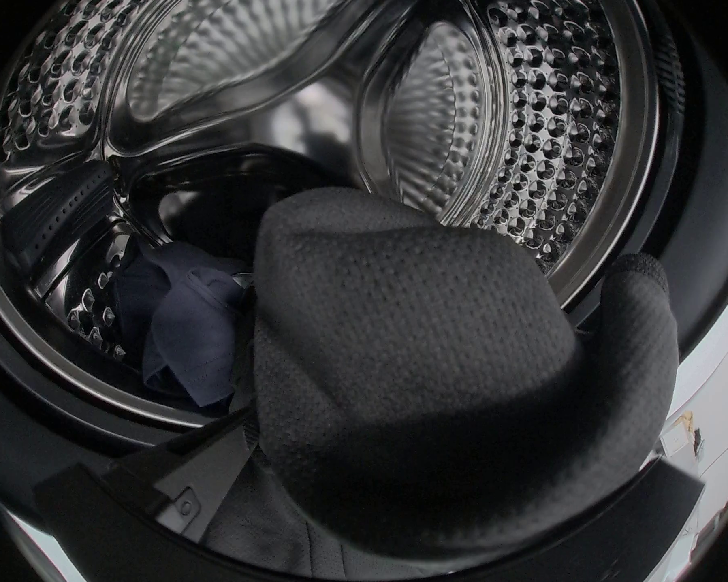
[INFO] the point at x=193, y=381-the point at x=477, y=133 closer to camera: the point at x=193, y=381
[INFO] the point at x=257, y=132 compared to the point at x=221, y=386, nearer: the point at x=221, y=386
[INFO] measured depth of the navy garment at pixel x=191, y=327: 94 mm
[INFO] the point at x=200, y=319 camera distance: 97 mm
